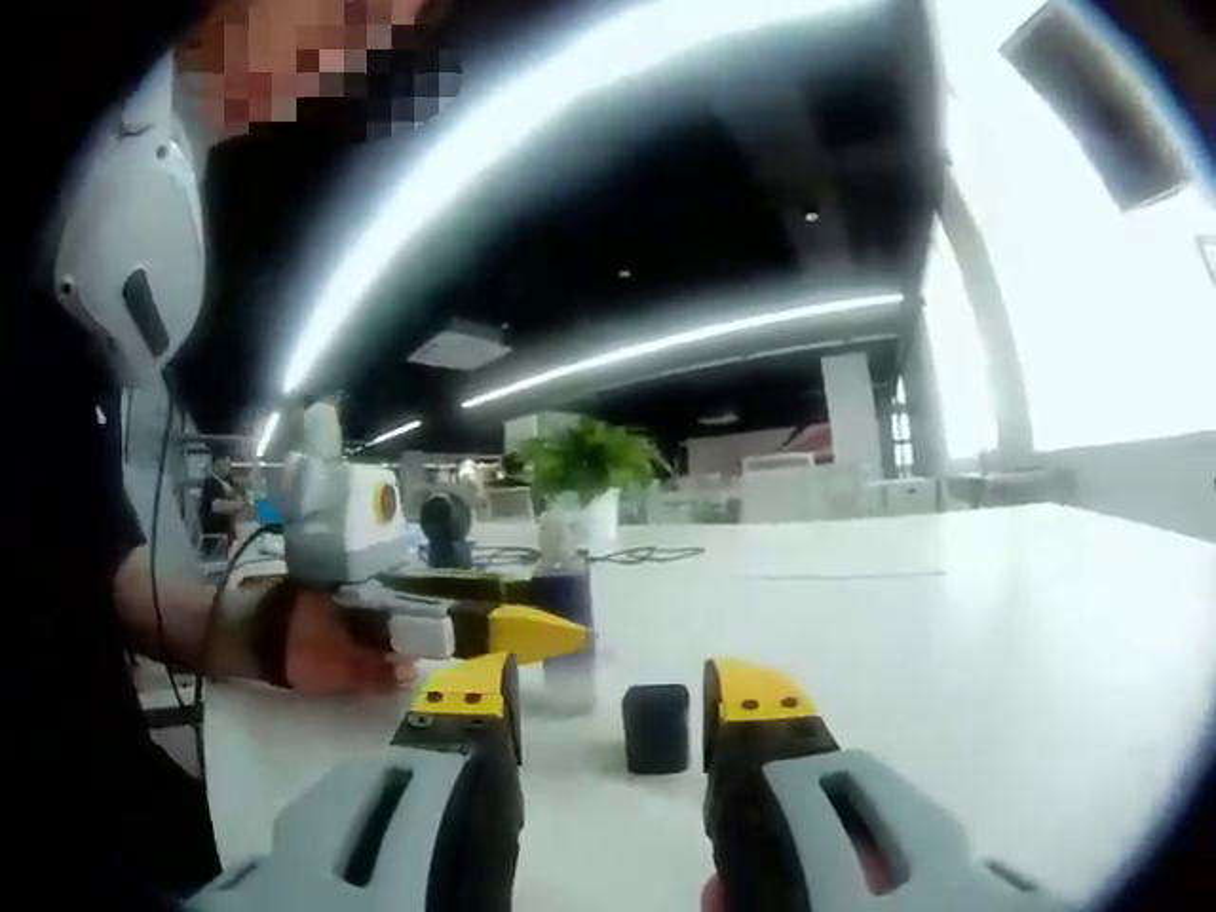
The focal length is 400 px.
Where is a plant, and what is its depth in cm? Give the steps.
Position in the image: (589, 456)
Opposite edges: (533, 484), (646, 438)
Apparent size = √((646 − 533)² + (484 − 438)²) = 122 px
Real size ≈ 30.2 cm
Depth = focal length × real size / apparent size = 400 × 30.2 / 122 = 99.0 cm
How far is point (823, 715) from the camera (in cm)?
16.8
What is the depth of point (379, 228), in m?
2.019
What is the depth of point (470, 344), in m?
3.755
